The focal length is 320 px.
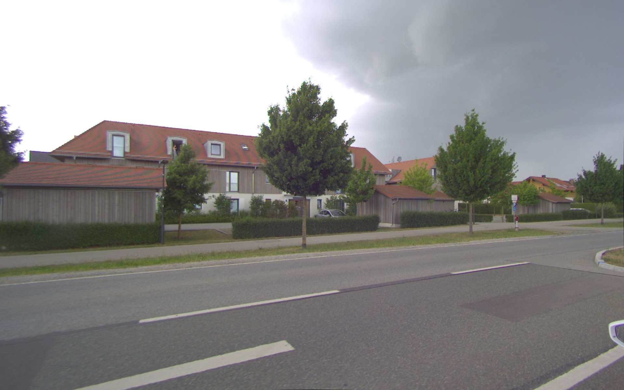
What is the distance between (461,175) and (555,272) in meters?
13.1

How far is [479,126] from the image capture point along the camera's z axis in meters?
20.1

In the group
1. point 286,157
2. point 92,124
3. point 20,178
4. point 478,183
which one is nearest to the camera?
point 286,157

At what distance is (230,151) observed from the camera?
117 feet

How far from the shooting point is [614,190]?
2887cm

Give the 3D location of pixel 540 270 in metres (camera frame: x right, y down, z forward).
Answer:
(5.00, 1.56, 7.09)

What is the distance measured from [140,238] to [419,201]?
21981mm

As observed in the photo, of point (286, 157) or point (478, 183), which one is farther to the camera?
point (478, 183)

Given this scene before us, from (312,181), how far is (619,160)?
124 feet

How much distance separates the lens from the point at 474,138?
19666 mm

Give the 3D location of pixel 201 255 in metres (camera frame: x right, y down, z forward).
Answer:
(-4.51, 2.23, 12.81)

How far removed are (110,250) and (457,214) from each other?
2611cm

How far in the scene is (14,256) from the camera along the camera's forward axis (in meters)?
12.3

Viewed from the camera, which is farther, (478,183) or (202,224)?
(202,224)

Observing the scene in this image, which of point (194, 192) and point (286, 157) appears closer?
point (286, 157)

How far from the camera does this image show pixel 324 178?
581 inches

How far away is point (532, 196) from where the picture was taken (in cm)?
4212

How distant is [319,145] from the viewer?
42.4ft

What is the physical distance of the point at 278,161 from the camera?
13152 mm

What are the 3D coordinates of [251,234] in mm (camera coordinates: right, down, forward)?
(-3801, 2151, 19329)

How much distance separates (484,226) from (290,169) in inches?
730

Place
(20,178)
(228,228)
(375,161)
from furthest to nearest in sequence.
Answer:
(375,161)
(228,228)
(20,178)

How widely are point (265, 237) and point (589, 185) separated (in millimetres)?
30373
